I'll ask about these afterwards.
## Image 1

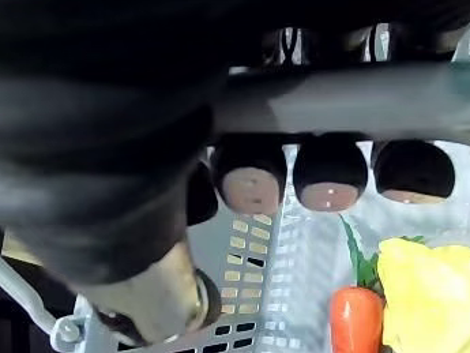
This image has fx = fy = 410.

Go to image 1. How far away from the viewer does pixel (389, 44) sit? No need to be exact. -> about 3 in
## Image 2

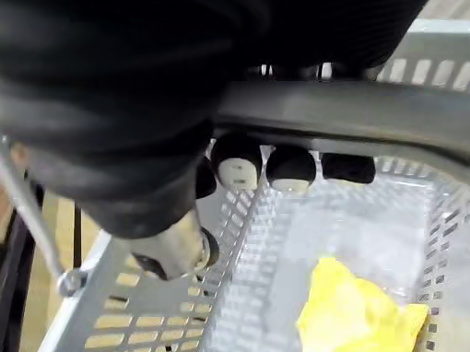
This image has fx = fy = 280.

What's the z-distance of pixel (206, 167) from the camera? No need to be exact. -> about 4 in
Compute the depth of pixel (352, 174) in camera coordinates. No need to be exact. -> about 4 in
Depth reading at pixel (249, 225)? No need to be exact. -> about 13 in
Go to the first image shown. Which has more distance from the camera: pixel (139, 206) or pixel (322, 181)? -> pixel (322, 181)
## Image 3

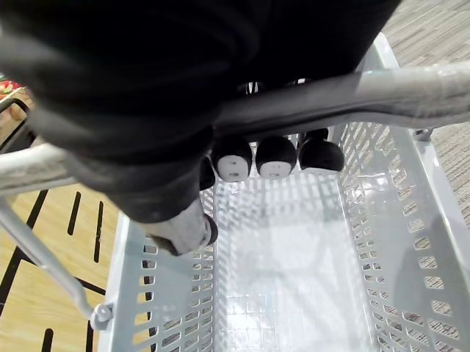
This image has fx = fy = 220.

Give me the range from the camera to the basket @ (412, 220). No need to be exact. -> about 6 in
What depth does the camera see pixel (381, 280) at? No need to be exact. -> about 9 in
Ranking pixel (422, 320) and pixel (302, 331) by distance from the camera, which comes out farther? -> pixel (302, 331)
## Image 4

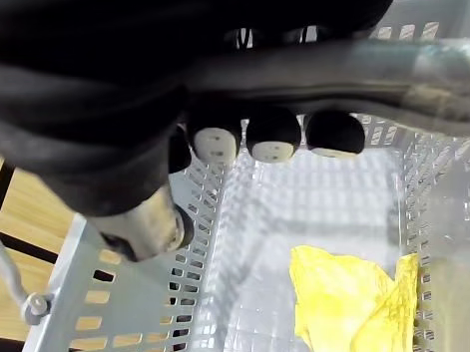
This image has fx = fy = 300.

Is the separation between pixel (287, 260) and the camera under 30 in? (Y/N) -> Y
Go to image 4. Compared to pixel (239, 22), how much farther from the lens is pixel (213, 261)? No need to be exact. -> about 11 in
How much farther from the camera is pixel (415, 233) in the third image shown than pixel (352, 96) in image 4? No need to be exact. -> 3 in
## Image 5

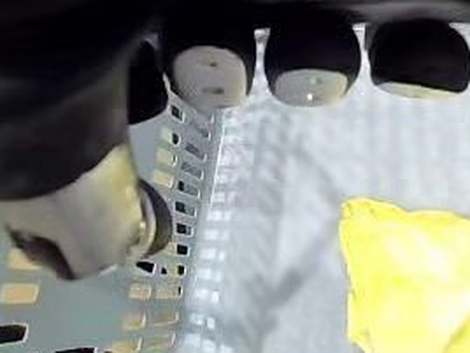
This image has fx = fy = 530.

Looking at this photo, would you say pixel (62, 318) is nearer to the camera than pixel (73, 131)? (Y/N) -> N
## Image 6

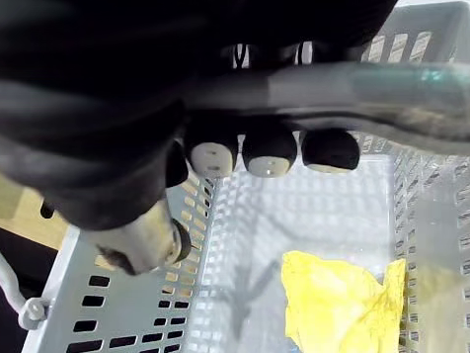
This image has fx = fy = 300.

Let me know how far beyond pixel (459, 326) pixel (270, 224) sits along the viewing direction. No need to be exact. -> about 7 in
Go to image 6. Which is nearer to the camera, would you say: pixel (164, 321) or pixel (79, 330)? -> pixel (79, 330)
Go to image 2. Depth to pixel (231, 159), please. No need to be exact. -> about 4 in
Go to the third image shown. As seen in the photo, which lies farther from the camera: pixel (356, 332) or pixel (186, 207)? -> pixel (356, 332)
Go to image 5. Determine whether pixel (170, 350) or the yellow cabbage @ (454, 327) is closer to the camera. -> the yellow cabbage @ (454, 327)
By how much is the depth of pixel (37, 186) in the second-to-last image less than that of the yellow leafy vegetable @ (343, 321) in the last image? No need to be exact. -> 7 in
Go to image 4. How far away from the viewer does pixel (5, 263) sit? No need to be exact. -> about 7 in
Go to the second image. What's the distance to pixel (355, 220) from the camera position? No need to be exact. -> about 12 in
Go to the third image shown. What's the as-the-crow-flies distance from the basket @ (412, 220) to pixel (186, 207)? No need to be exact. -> about 7 in
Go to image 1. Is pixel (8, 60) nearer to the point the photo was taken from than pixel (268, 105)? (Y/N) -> Y
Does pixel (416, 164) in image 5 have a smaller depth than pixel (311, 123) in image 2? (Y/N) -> N
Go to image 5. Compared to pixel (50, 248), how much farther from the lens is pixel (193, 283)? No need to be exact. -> about 11 in
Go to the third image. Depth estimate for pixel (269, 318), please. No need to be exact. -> about 12 in
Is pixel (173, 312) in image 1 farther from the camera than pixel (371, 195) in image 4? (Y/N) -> N
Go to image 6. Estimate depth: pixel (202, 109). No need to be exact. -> about 3 in
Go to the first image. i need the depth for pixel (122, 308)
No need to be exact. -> about 3 in
